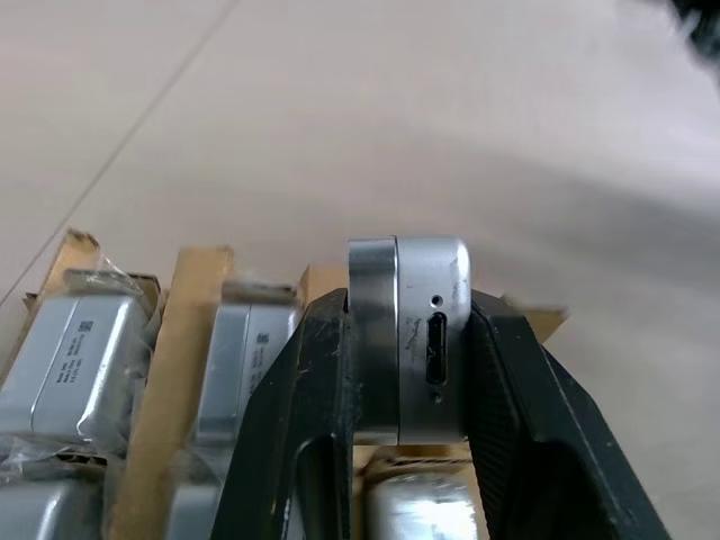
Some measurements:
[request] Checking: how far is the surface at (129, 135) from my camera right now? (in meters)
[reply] 0.229
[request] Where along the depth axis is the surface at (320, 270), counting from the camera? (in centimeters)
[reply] 15.4
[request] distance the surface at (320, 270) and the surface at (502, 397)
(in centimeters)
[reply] 10.0
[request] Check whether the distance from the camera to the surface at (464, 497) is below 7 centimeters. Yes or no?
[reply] no
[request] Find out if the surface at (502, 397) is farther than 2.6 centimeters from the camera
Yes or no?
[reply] yes
